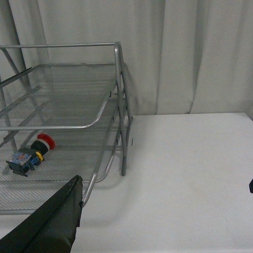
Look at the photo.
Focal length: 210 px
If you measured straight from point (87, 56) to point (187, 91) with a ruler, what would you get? 0.322 meters
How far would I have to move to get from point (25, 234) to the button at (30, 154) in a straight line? 0.339 meters
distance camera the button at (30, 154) 0.377 meters
